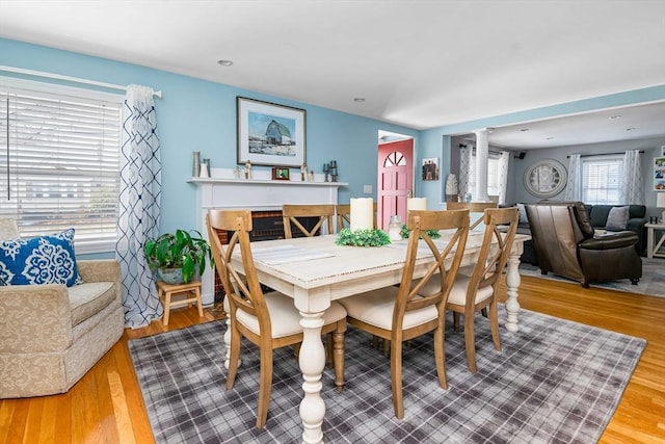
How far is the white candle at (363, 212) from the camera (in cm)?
211.5
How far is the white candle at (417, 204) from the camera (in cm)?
234.8
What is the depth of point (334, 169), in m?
4.492
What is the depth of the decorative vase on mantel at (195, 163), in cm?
335.4
